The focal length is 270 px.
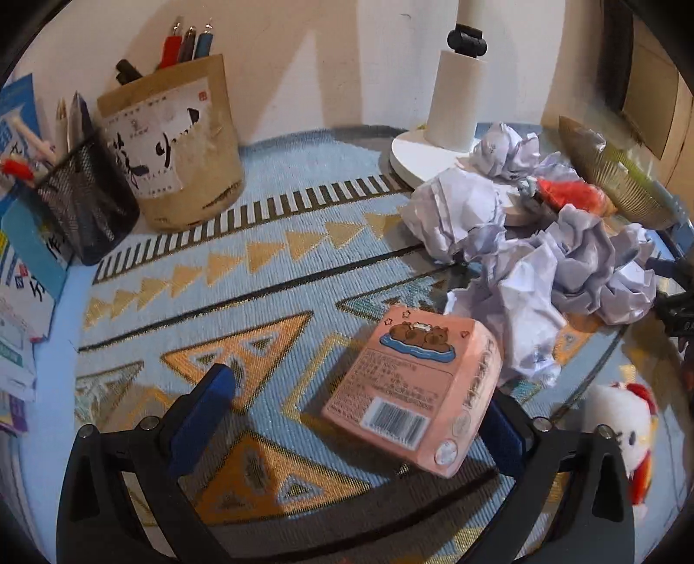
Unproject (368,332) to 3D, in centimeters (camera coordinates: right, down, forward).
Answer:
(1.3, 2.0, 12.4)

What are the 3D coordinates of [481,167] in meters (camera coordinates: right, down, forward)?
(0.119, -0.103, 0.187)

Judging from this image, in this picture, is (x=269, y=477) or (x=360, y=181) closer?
(x=269, y=477)

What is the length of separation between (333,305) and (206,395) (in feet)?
0.244

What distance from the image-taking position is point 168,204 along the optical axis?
0.490ft

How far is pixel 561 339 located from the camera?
0.114 meters

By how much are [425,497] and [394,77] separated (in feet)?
1.095

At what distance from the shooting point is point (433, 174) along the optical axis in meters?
0.184

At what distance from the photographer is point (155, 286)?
140 mm

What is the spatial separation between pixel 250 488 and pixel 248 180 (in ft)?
0.729

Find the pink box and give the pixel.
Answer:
(416, 390)

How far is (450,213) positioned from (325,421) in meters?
0.115

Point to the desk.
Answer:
(277, 243)

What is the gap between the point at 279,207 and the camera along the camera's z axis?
0.182 m

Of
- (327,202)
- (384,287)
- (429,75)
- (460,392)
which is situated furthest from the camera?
(429,75)

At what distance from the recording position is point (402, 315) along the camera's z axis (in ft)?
0.317

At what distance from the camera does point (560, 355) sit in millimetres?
108

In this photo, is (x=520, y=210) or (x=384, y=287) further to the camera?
(x=520, y=210)

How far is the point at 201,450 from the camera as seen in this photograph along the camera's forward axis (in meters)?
0.070
